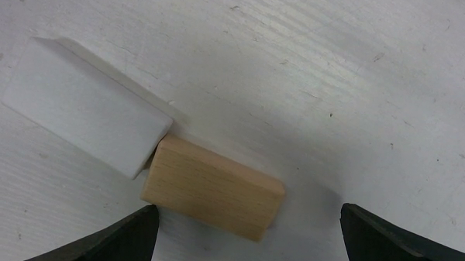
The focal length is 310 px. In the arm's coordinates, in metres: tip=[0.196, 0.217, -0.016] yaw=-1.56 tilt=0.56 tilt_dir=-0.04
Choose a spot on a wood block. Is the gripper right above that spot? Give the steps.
Wood block: at (191, 180)
Spot straight below the gripper: (251, 204)
Offset right in the image: about -0.025 m
Offset up in the image: about 0.018 m
Image right, in the arm's axes = (cos(yaw), sin(yaw)) = (cos(-1.56), sin(-1.56)) = (0.011, -1.000)
Image up, in the arm's axes = (-sin(yaw), cos(yaw)) = (1.000, 0.011)
Move = offset right * image right + offset up * image up = -0.025 * (0.011, -1.000) + 0.018 * (1.000, 0.011) = (0.018, 0.025) m
New position = tip + move = (0.196, 0.217) + (0.018, 0.025) = (0.214, 0.242) m
Distance to move = sqrt(0.018^2 + 0.025^2) = 0.031 m
Lined up (within 0.02 m)? 0.031 >= 0.02, so no
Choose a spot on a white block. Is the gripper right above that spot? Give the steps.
White block: at (56, 89)
Spot straight below the gripper: (251, 204)
Offset right in the image: about -0.075 m
Offset up in the image: about 0.056 m
Image right, in the arm's axes = (cos(yaw), sin(yaw)) = (cos(-1.56), sin(-1.56)) = (0.011, -1.000)
Image up, in the arm's axes = (-sin(yaw), cos(yaw)) = (1.000, 0.011)
Move = offset right * image right + offset up * image up = -0.075 * (0.011, -1.000) + 0.056 * (1.000, 0.011) = (0.055, 0.076) m
New position = tip + move = (0.196, 0.217) + (0.055, 0.076) = (0.251, 0.293) m
Distance to move = sqrt(0.055^2 + 0.076^2) = 0.094 m
Lined up (within 0.02 m)? 0.094 >= 0.02, so no
